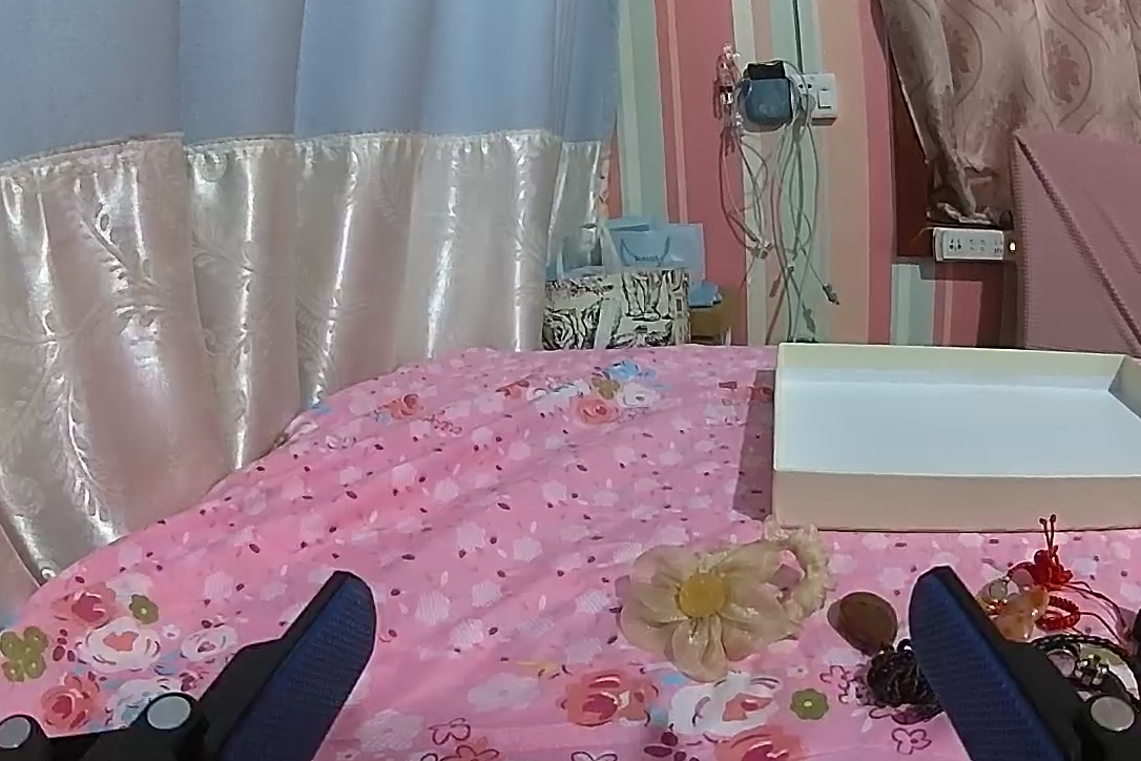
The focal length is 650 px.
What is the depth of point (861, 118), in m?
1.099
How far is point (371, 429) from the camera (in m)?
0.462
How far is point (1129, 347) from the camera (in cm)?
98.0
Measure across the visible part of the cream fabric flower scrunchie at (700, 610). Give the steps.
True span ~ 9.0 cm
Opposite edges: (620, 628), (829, 582)
Apparent span = sqrt((829 - 620)**2 + (628 - 582)**2) = 214 px
